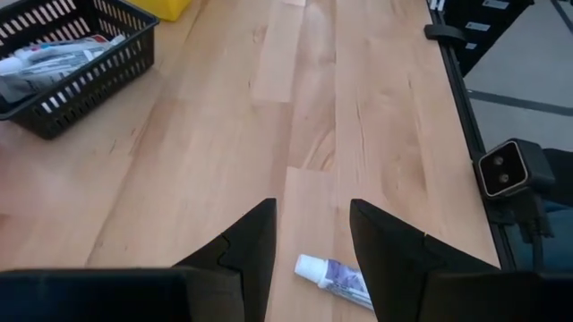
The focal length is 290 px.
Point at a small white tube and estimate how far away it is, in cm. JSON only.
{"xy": [338, 278], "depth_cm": 20.6}
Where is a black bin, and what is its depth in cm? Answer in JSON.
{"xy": [38, 21], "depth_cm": 27.8}
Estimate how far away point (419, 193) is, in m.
0.277
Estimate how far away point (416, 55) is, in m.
0.388
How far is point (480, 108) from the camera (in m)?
1.579
